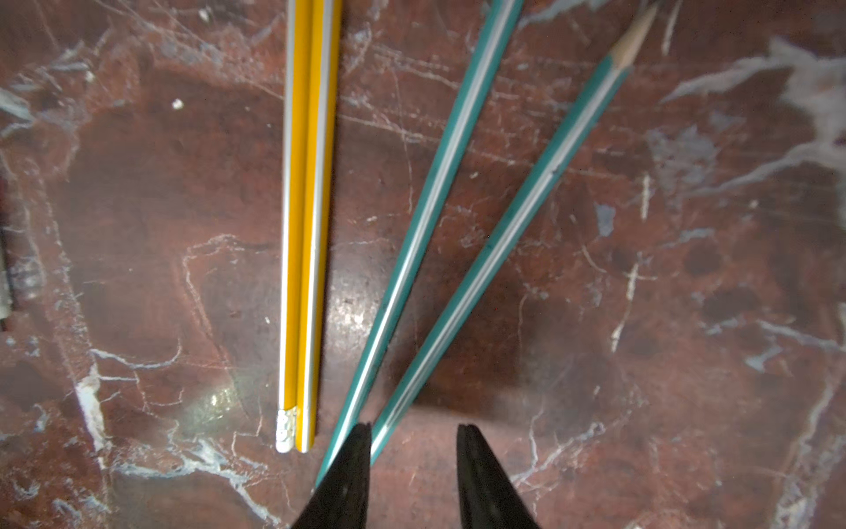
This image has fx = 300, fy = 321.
what's the forward distance to the yellow pencil near (306, 404) from the fingertips along the approach axis
Measure in millimeters.
About 15 millimetres
Horizontal alignment with the yellow pencil near (306, 404) requires moving which way, left or right?
Left
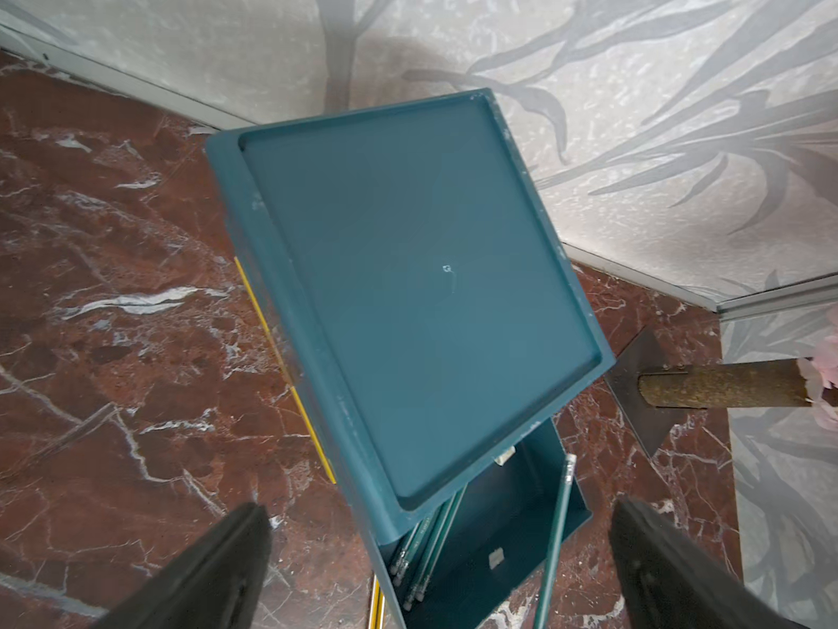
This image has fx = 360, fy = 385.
what's the forward distance to the marble near (117, 419) from the fingertips along the approach axis
Measure in millimeters.
About 176 millimetres
Horizontal alignment with the marble near (117, 419) requires moving which way, left or right?
Left
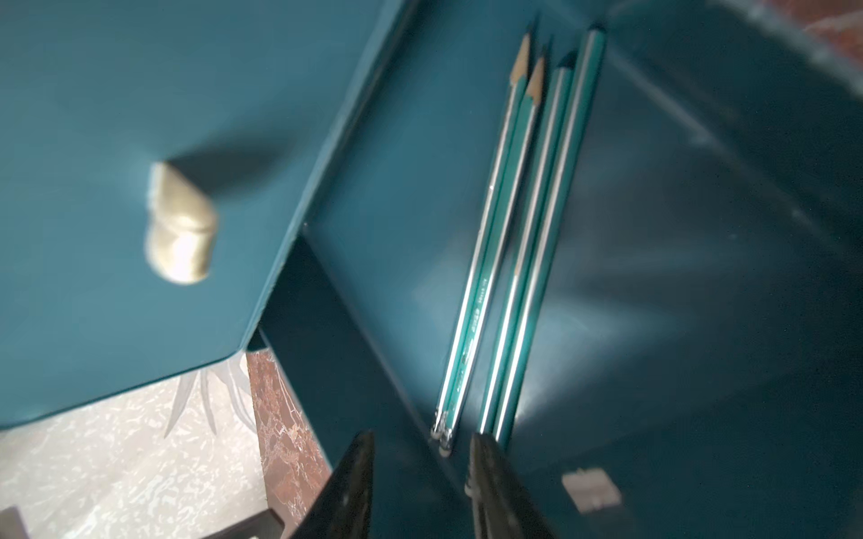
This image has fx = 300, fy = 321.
what's the forward distance to the teal pencil near (519, 68) from the fingertips along the approach axis
Measure in millimeters.
About 76 millimetres
Horizontal alignment with the teal pencil near (519, 68) requires moving which way, left or right?
Right
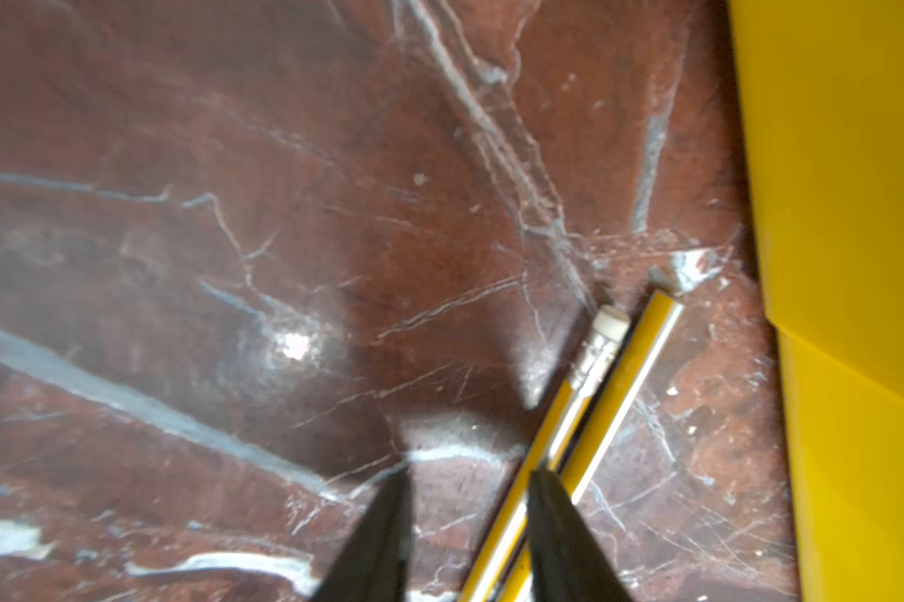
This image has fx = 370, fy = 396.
what's the forward distance to the yellow pencil near (661, 316) from the fingertips along the approach axis
Measure in millimeters.
About 12 millimetres
Horizontal alignment with the yellow pencil near (661, 316) requires moving which way, left or right?
Right
